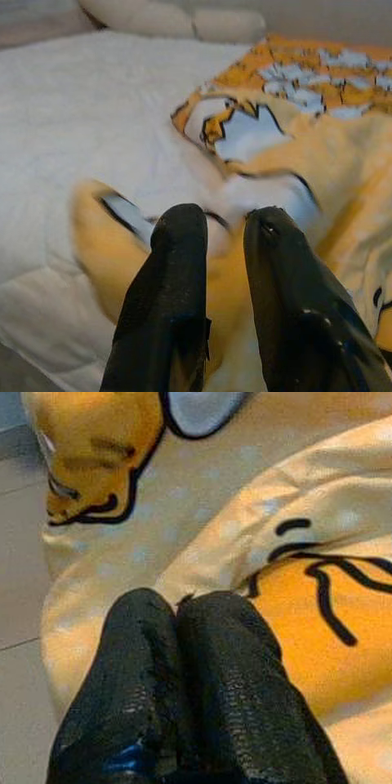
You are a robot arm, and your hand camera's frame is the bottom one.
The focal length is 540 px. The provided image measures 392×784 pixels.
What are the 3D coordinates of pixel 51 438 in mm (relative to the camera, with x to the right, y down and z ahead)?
(-84, -87, 300)

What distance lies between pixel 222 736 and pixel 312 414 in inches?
10.21

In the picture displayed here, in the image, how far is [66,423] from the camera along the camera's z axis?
0.29 m

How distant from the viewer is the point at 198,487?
0.32m

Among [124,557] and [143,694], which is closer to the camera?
[143,694]

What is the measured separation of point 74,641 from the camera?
34.9cm

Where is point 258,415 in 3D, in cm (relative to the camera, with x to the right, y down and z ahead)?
(3.3, -9.3, 29.1)

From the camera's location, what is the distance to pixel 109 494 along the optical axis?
34.1cm

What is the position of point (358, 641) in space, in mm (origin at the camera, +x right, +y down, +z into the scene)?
(70, 23, 246)

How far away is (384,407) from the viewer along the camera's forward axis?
0.29 metres

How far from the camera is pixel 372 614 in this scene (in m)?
0.25

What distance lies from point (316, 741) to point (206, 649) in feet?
0.06

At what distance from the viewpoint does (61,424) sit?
291 mm

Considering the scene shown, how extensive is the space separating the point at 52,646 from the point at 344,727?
201mm

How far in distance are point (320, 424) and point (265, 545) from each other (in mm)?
72

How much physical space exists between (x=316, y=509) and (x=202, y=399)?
0.08m

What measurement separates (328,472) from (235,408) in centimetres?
6.0

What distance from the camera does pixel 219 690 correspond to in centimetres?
6.9

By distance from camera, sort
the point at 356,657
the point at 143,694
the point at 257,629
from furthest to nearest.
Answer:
the point at 356,657 → the point at 257,629 → the point at 143,694

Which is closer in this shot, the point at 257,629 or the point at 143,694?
the point at 143,694

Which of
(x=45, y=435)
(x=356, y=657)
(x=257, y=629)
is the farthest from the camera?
(x=45, y=435)

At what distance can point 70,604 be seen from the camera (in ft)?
1.19

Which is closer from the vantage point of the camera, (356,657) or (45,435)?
(356,657)
